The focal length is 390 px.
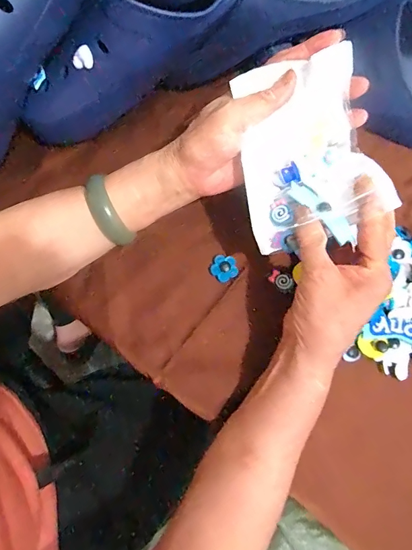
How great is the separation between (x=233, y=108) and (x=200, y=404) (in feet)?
0.817

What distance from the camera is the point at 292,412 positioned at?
30.7 centimetres

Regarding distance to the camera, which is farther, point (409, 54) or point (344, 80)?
point (409, 54)

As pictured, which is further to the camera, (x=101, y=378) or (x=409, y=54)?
(x=101, y=378)

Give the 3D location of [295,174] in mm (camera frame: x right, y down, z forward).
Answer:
(69, -82, 309)

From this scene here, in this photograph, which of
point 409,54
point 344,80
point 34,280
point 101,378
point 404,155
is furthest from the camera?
point 101,378

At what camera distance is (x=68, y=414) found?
1.598 feet

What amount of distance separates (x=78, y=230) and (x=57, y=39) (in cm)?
15.6

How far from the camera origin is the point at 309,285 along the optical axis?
0.297m

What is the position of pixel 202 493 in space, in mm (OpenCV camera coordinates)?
(-4, 162, 320)

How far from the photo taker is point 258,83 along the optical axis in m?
0.284

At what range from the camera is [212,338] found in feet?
1.198

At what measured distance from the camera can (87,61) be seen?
0.309 metres

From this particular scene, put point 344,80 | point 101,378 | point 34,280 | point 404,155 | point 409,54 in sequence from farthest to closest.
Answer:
1. point 101,378
2. point 404,155
3. point 409,54
4. point 34,280
5. point 344,80

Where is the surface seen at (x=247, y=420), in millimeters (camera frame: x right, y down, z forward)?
(30, 110, 325)

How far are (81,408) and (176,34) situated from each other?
1.400 feet

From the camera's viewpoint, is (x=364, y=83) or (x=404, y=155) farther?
(x=404, y=155)

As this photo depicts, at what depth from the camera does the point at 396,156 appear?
0.415 meters

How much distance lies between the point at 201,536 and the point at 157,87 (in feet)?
1.237

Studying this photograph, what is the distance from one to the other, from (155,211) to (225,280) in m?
0.094

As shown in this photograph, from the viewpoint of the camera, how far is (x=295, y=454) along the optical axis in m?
0.318

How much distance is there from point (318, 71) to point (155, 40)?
0.144 metres

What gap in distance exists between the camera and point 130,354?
373 millimetres
